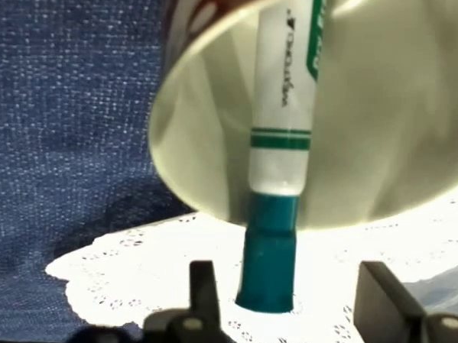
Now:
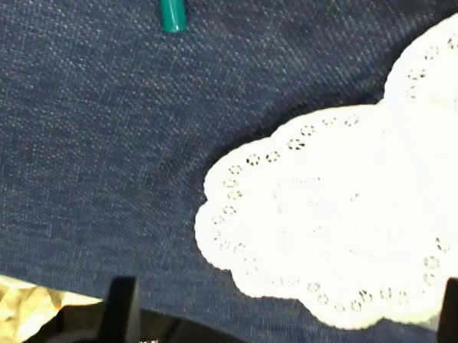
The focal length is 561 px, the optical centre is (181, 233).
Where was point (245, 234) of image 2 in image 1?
[133, 296]
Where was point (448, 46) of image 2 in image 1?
hidden
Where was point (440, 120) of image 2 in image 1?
hidden
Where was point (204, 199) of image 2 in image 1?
[63, 280]
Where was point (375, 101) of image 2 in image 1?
hidden
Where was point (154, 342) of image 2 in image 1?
hidden
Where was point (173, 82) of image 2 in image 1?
out of view
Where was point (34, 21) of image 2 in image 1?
out of view
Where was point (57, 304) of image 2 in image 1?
hidden
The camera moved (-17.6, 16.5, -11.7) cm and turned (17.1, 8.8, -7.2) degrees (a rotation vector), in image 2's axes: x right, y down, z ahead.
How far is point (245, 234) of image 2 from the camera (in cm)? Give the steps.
Match in image 1: (133, 296)
Lens distortion: small
Corrected for the turn = (133, 296) rotated by (-17.1, -8.8, 7.2) degrees = (16, 468)
Disparity in y = 468 − 234 = 234 px
Pixels from centre = 468 − 233 = 235 px
Depth = (focal length × move down − pixels from centre × move ahead) / disparity = (561 × 16.5 − 235 × (-11.7)) / 234 = (9256.5 − (-2749.5)) / 234 = 12006 / 234 = 51.3 cm
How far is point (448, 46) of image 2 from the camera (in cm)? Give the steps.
Match in image 1: hidden, so can't triangulate
Estimated depth ≈ 39.2 cm
